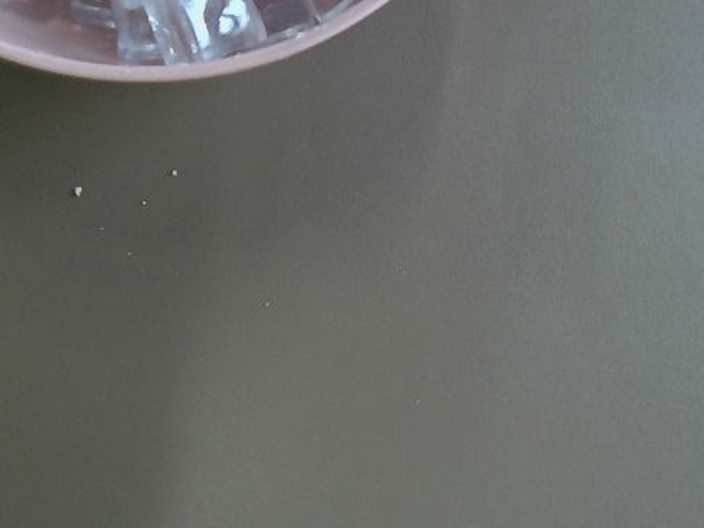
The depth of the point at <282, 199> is 26 cm.
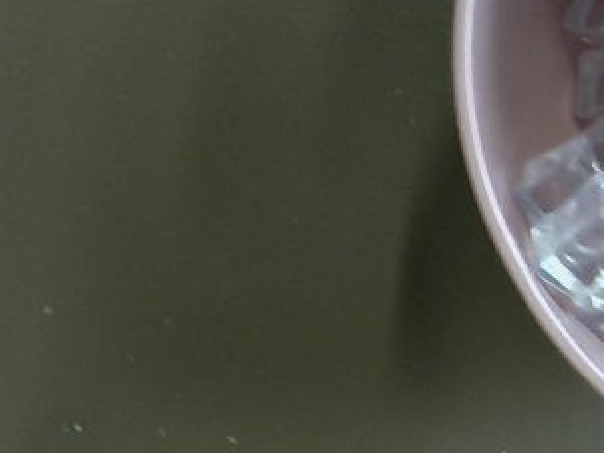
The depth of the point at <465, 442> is 30 cm.
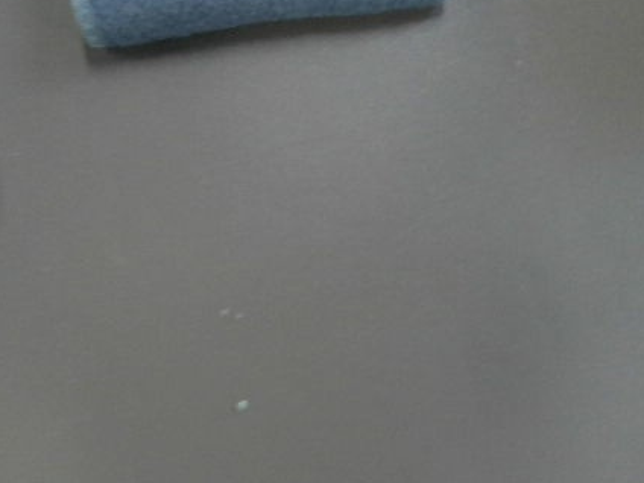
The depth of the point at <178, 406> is 22 cm.
